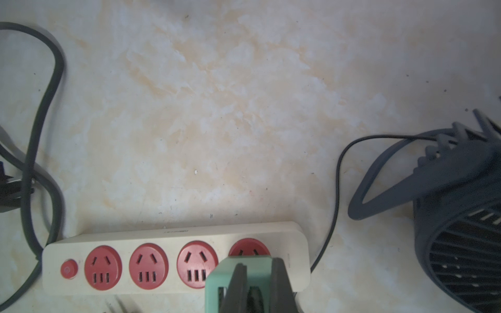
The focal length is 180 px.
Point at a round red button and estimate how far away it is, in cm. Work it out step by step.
Location: (69, 269)
Opposite edges: (69, 259), (69, 278)
Size in pixels = 278 - 259 = 19 px
Actual size ≈ 1.6 cm
Depth = focal length * actual size / size in pixels = 180 * 1.6 / 19 = 15.2 cm
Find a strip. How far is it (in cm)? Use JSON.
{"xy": [173, 236], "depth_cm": 14.6}
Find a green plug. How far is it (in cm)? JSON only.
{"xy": [216, 281], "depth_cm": 8.9}
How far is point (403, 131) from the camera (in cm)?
14.8
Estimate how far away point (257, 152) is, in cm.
16.4
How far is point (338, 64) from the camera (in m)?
0.156
